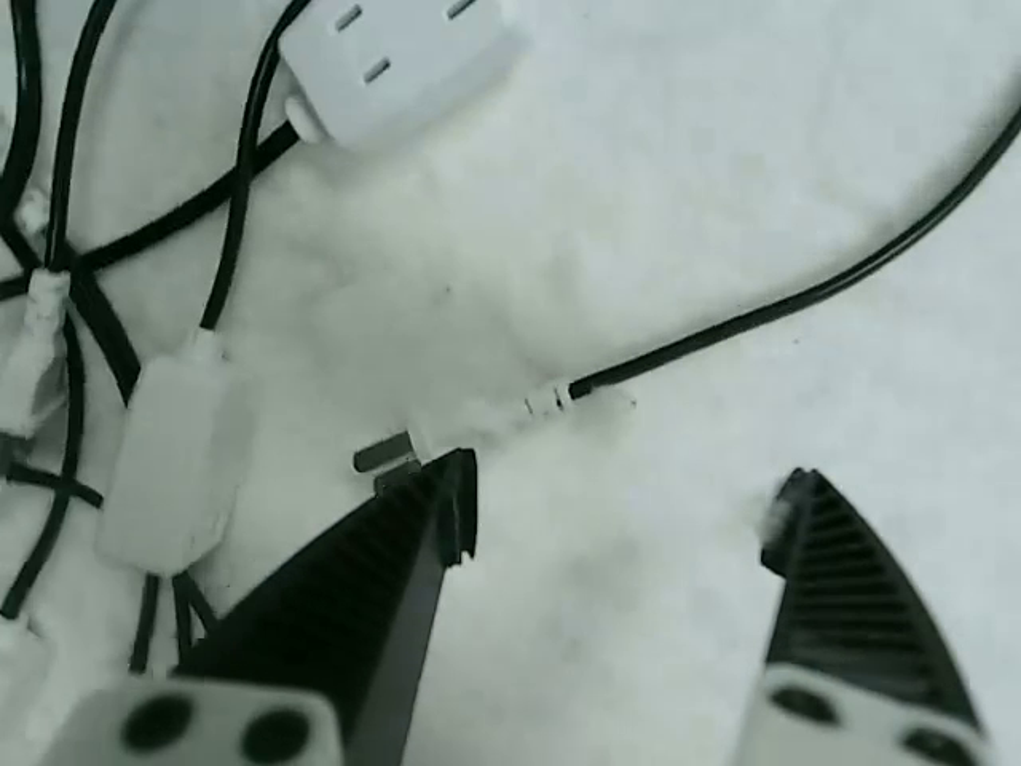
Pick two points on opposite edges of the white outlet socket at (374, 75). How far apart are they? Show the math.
Physical span ≈ 4.3 cm
Opposite edges: (294, 75), (495, 75)
Span in the image = 495 − 294 = 201 px
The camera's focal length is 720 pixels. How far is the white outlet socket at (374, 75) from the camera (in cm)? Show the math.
Distance = focal length × physical span ÷ span in the image = 720 × 4.3 ÷ 201 = 15.4 cm
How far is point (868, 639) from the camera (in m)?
0.086
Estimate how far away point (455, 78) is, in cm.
15.1
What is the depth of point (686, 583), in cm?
17.7
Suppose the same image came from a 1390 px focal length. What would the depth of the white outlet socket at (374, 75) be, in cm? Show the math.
Distance = focal length × physical span ÷ span in the image = 1390 × 4.3 ÷ 201 = 29.7 cm
